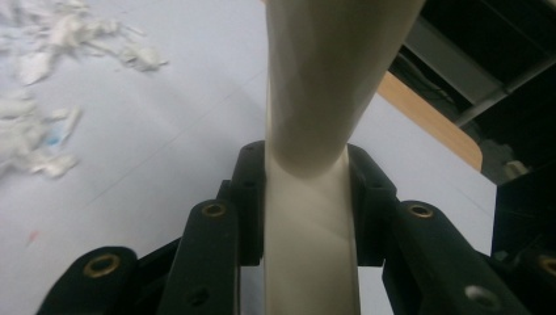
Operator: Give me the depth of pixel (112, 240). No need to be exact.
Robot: Estimated at 6 in.
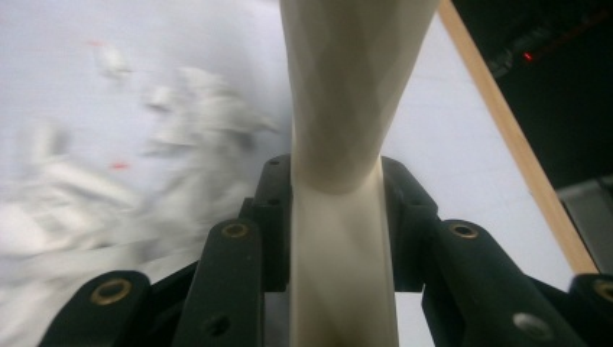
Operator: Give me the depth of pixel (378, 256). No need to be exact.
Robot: Estimated at 3 in.
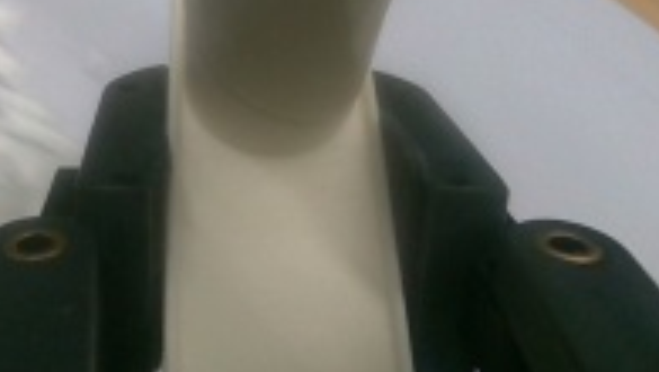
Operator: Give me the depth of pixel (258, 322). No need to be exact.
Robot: Estimated at 3 in.
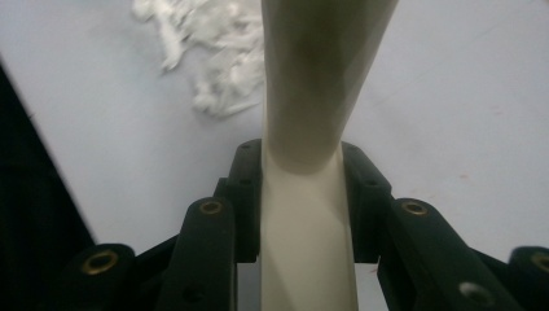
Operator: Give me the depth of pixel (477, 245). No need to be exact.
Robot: Estimated at 8 in.
